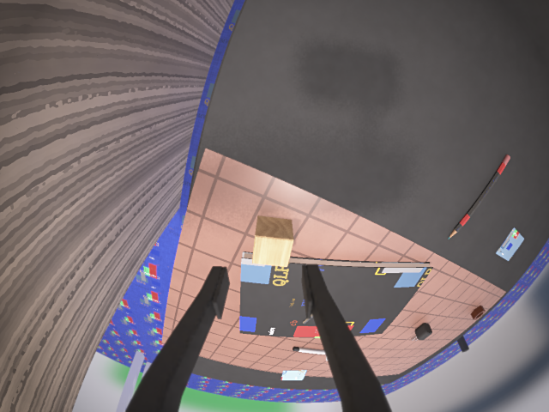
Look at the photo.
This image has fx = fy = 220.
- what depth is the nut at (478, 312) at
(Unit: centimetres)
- 30.8 centimeters
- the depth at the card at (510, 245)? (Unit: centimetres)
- 22.7 centimeters
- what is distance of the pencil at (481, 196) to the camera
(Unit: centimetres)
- 18.0 centimeters
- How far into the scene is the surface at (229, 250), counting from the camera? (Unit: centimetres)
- 22.1 centimeters
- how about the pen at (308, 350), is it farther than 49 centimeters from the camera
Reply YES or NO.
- NO
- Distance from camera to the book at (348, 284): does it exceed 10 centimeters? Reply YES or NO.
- YES
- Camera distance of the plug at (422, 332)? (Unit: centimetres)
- 30.2 centimeters
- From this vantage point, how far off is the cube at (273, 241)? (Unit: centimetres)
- 17.5 centimeters
